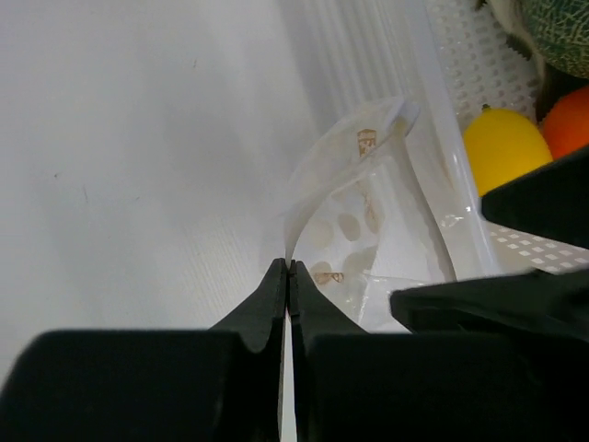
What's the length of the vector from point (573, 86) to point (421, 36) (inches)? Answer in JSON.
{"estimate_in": 6.6}
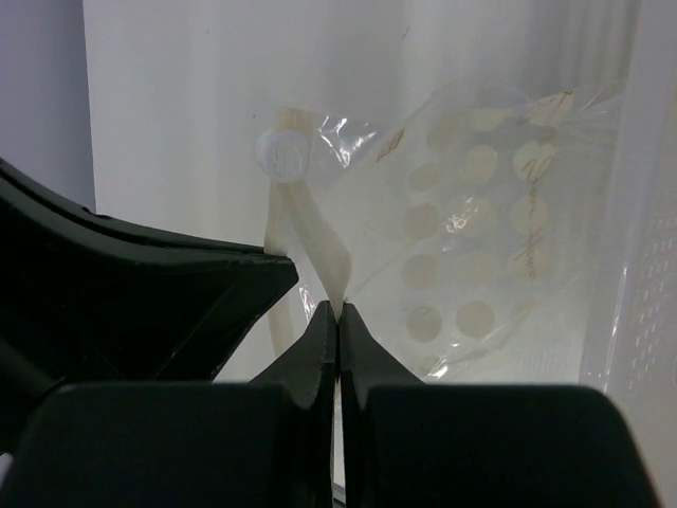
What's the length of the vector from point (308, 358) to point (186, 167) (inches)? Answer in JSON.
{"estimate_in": 16.2}
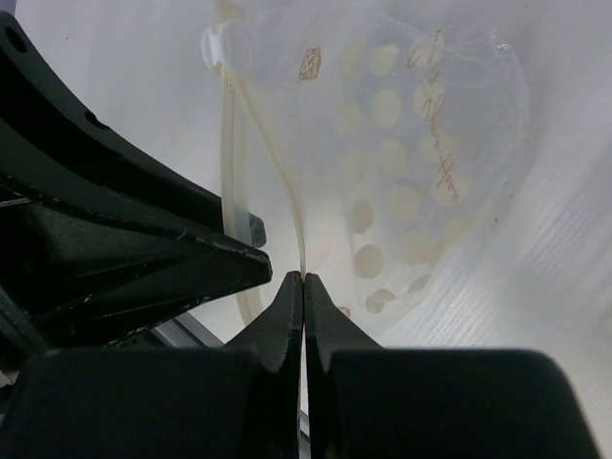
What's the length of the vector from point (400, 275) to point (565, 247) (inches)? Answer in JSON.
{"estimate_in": 3.9}
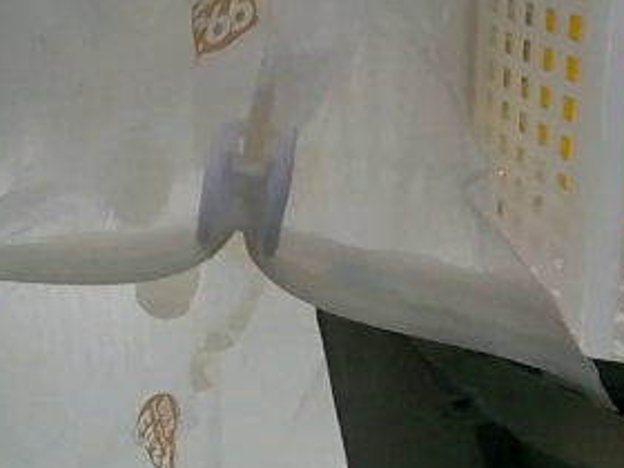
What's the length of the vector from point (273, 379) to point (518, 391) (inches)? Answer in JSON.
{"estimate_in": 8.7}
